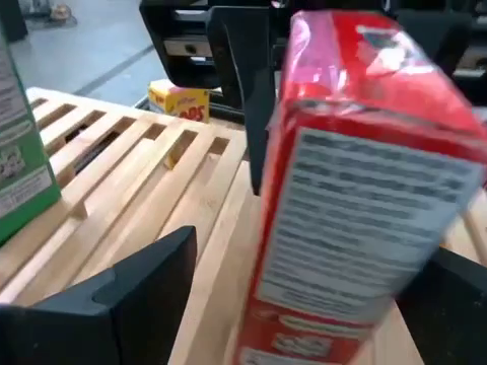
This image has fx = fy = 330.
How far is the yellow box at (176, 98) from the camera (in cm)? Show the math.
Physical span ≈ 8.6 cm
Edge pixels: (148, 92), (208, 106)
Span in pixels = √((208 - 148)² + (106 - 92)²) = 62 px
Distance from the camera = focal length × physical span / span in pixels = 330 × 8.6 / 62 = 45.8 cm
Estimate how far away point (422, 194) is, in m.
0.064
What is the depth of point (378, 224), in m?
0.069
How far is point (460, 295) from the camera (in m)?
0.070
